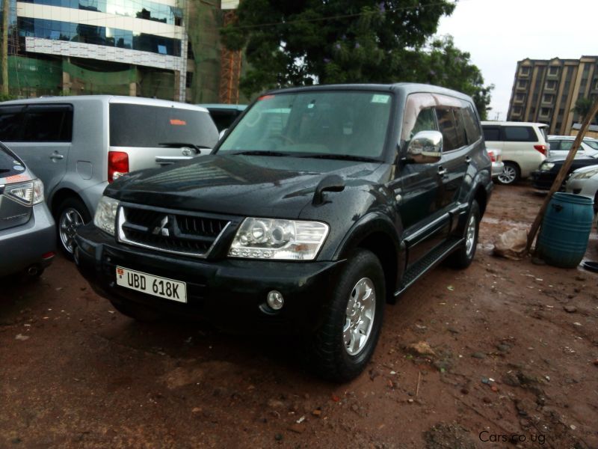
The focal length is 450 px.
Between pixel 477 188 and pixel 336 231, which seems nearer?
pixel 336 231

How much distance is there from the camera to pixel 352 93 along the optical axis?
335 centimetres

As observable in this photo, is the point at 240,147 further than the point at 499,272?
No

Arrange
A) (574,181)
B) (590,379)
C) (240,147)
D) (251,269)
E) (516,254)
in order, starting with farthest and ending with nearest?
(574,181) → (516,254) → (240,147) → (590,379) → (251,269)

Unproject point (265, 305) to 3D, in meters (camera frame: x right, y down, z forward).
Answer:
(-0.15, 0.38, 2.07)

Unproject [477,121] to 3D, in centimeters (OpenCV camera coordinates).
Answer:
(201, -116, 502)

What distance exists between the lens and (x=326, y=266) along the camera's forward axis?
2098 mm

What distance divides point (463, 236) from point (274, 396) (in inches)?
112

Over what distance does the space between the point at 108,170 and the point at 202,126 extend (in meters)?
1.36

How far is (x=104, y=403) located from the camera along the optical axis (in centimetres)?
237

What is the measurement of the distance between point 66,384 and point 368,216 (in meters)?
1.95

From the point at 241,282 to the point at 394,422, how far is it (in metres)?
1.09

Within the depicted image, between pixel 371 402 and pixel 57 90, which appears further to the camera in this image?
pixel 57 90

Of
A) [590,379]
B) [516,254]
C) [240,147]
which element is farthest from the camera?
[516,254]

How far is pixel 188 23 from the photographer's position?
124 ft

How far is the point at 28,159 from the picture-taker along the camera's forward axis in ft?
16.2

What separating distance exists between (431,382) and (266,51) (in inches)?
517

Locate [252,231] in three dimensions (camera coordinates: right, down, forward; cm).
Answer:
(-22, 3, 214)

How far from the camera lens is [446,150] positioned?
3955 mm

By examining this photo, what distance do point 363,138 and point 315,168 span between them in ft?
1.72

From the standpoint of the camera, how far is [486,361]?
2959mm

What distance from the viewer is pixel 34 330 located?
10.6 ft

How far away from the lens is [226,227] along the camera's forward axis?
7.06 ft
